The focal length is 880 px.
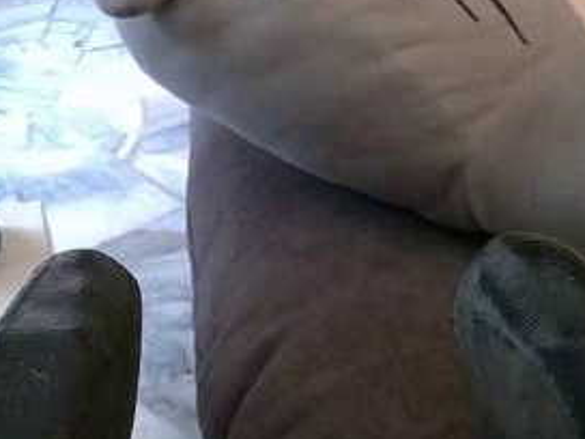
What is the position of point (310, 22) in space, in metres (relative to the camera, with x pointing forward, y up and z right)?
(0.337, 0.076, 0.007)

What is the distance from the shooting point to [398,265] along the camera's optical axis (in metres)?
0.326

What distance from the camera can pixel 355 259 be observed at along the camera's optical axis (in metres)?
0.333

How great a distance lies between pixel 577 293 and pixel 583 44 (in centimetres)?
26.0

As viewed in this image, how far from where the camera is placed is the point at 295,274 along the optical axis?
33.9 cm

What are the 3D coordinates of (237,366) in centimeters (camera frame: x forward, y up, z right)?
(32.2, -5.5, -2.1)

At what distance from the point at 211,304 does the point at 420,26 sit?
0.138 meters

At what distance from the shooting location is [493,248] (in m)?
0.103

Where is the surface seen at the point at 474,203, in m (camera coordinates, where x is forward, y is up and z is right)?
(0.319, 0.006, 0.065)

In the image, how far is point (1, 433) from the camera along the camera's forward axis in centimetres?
6.3

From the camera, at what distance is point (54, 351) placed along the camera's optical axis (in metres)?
0.073

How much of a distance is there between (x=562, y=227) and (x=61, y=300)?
0.246 m

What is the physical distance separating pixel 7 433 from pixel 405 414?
0.778 feet

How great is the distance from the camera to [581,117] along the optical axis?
303 millimetres

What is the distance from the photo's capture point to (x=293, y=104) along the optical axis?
34.2 cm

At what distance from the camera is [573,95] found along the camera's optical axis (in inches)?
12.13
